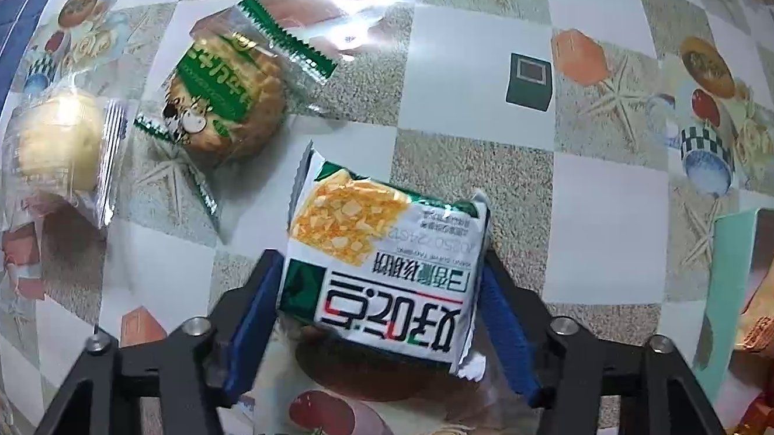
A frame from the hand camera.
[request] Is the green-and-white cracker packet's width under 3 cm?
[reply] no
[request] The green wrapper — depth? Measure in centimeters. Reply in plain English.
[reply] In camera coordinates, the green wrapper has a depth of 12.4 cm.
